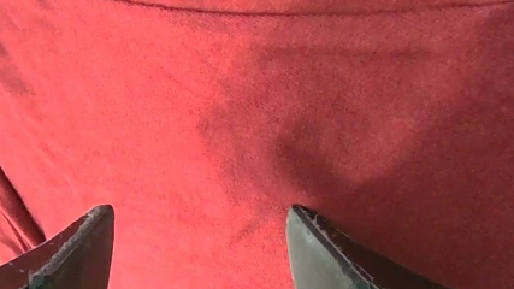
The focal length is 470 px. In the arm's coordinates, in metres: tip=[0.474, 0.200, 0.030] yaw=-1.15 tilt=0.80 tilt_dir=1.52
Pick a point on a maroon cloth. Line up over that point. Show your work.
Maroon cloth: at (196, 46)
Where the gripper would land: (246, 183)
Offset right in the image: about -0.020 m
Offset up in the image: about 0.045 m
Image right, in the arm's axes = (cos(yaw), sin(yaw)) = (cos(-1.15), sin(-1.15)) = (0.408, -0.913)
Image up, in the arm's axes = (-sin(yaw), cos(yaw)) = (0.913, 0.408)
Move = offset right * image right + offset up * image up = -0.020 * (0.408, -0.913) + 0.045 * (0.913, 0.408) = (0.033, 0.037) m
Goal = tip + move = (0.474, 0.200) + (0.033, 0.037) = (0.507, 0.237) m
Distance to move = sqrt(0.033^2 + 0.037^2) = 0.050 m
Lined up to begin with (within 0.02 m)? 0.050 >= 0.02, so no
